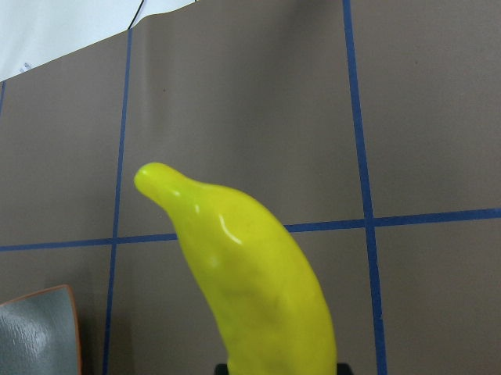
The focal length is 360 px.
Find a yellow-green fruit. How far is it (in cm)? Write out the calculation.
Position in the image: (253, 273)
Edges: (201, 288), (295, 242)
Apparent span = sqrt((295 - 201)^2 + (288 - 242)^2) = 105 px
Physical span ≈ 3.7 cm
Depth = focal length * physical span / apparent span = 360 * 3.7 / 105 = 12.7 cm
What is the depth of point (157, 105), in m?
0.61
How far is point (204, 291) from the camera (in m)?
0.12
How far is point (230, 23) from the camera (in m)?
0.57
